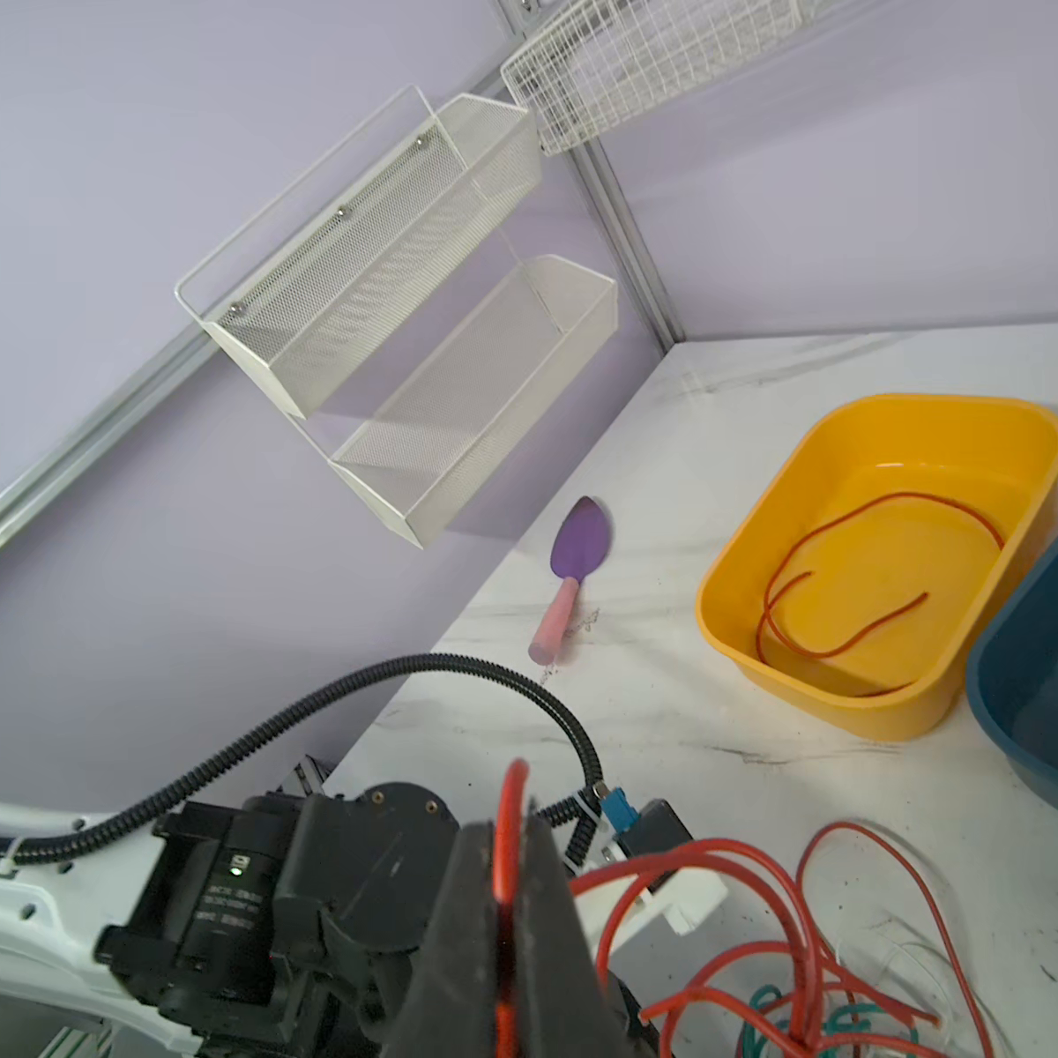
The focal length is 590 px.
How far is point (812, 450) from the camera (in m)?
0.488
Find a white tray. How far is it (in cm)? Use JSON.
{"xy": [324, 273], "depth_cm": 59.3}
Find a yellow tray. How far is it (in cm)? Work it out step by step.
Position in the image: (976, 450)
Edge pixels: (778, 474), (1000, 604)
Size in the image = √((1000 − 778)² + (604 − 474)²) = 257 px
Physical size ≈ 17.5 cm
Distance from the camera = focal length × physical size / size in the image = 590 × 17.5 / 257 = 40.2 cm
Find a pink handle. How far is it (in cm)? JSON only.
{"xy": [552, 626], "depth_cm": 56.8}
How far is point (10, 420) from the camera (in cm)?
50.8
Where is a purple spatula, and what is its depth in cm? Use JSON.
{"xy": [582, 538], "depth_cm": 66.2}
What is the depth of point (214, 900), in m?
0.236
